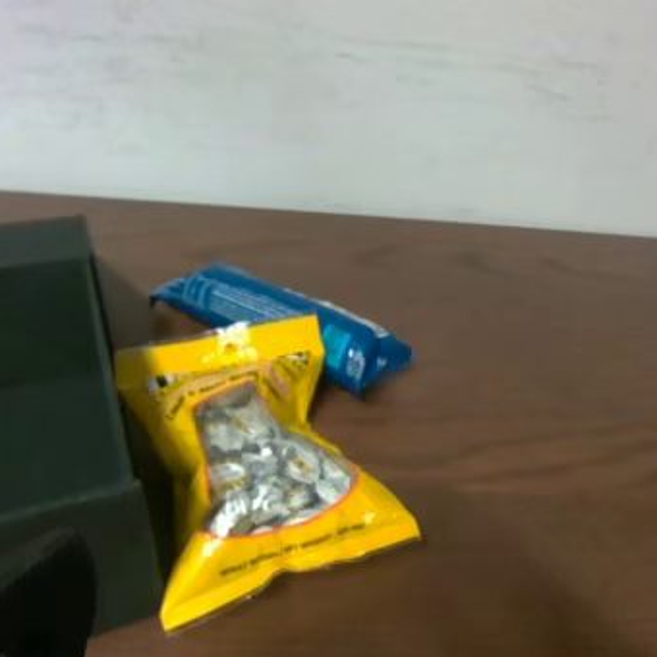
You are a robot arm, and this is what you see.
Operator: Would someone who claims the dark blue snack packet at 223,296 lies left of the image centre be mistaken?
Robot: no
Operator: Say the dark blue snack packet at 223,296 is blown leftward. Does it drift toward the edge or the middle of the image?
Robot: the edge
